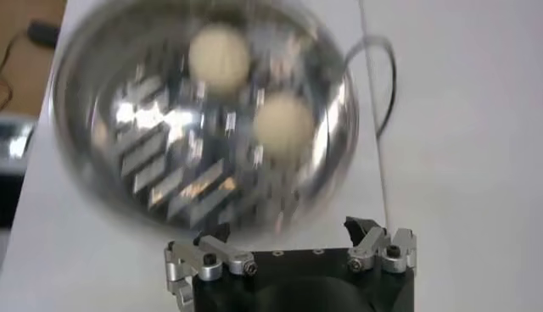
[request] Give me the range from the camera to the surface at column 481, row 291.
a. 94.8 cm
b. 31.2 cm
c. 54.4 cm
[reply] c
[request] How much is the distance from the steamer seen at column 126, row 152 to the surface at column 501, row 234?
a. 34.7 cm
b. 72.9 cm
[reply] b
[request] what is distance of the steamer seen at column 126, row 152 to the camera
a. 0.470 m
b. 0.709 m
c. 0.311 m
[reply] c
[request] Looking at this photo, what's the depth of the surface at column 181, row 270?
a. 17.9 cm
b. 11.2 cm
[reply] a
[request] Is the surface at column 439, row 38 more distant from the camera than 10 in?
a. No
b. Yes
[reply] b
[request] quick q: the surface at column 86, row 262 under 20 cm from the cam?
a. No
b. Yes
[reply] a
